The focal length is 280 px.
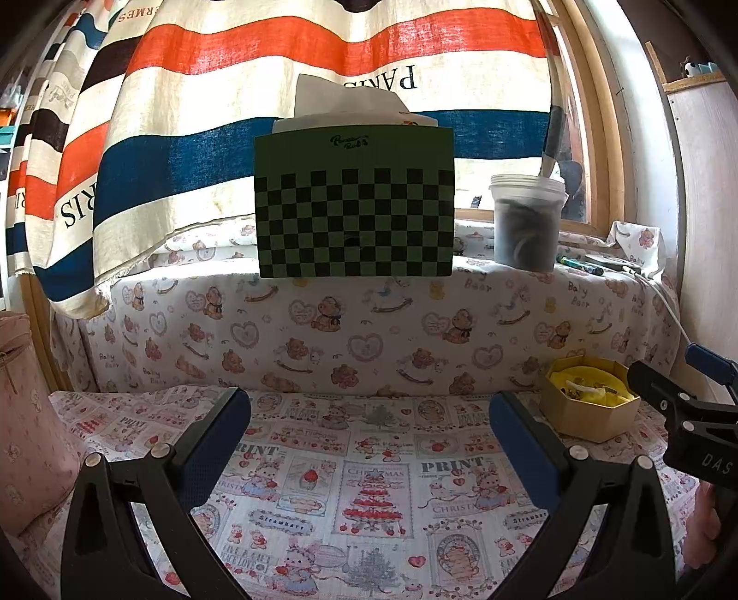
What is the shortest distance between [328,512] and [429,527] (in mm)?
70

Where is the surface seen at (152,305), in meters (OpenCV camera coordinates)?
(-0.265, -0.004, 0.278)

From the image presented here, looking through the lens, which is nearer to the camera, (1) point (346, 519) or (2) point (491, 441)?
(1) point (346, 519)

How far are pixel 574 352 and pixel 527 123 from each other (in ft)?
0.908

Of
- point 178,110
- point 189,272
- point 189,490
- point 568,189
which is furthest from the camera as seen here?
point 568,189

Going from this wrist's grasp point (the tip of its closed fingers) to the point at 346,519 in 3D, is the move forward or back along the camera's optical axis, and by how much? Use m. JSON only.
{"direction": "forward", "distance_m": 0.021}

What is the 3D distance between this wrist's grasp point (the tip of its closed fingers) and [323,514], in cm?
11.2

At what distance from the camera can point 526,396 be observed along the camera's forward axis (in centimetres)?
27.8

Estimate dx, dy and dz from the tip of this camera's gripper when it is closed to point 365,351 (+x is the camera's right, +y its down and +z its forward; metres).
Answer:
(-0.001, 0.009, 0.154)

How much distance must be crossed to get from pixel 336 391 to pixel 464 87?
375 millimetres

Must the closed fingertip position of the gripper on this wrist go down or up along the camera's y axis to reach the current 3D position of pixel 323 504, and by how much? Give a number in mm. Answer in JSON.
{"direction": "down", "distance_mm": 103}

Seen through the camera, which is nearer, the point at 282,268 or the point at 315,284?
the point at 282,268

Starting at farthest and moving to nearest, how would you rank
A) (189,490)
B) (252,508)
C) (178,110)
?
(178,110) → (252,508) → (189,490)

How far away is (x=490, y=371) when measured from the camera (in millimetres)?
284

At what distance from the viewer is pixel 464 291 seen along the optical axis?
0.260 metres

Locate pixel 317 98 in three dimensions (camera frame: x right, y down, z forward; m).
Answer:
(-0.051, -0.214, 0.228)

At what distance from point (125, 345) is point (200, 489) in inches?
15.12

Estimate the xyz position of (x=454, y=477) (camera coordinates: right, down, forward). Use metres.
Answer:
(0.068, 0.132, 0.186)

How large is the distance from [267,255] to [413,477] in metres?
0.221

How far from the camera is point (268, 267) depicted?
0.784 ft

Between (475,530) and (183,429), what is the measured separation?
0.895ft

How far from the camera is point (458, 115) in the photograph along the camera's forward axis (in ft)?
0.853

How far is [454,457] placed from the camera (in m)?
0.207

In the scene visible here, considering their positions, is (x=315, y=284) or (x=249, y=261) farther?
(x=249, y=261)

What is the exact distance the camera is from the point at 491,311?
10.40 inches

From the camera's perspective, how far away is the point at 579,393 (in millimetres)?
202

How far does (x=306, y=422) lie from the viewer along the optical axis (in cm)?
25.0
